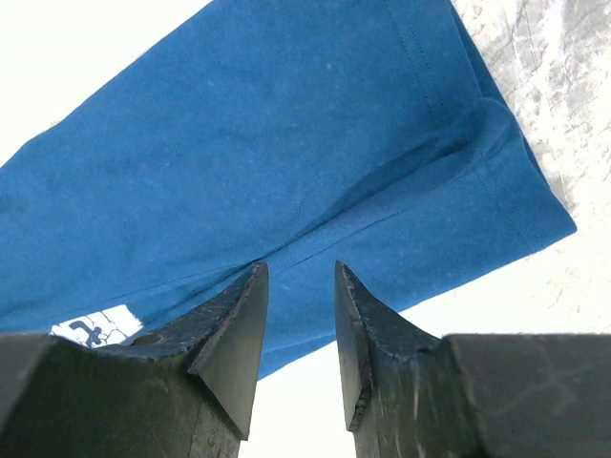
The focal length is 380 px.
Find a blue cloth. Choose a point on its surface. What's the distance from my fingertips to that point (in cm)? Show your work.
Where the fingertips would meet: pixel (299, 273), depth ≈ 14.9 cm
Blue cloth: pixel (300, 135), depth ≈ 20.9 cm
Forward = object depth − fingertip depth = 20.9 − 14.9 = 6.0 cm
Right of the fingertips ≈ -0.2 cm
Down from the fingertips ≈ -6.9 cm
Total distance = √(forward² + right² + down²) = √(6.0² + (-0.2)² + (-6.9)²) = 9.1 cm
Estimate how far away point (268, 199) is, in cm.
22.3
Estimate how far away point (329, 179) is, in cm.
21.4
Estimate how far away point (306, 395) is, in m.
0.277
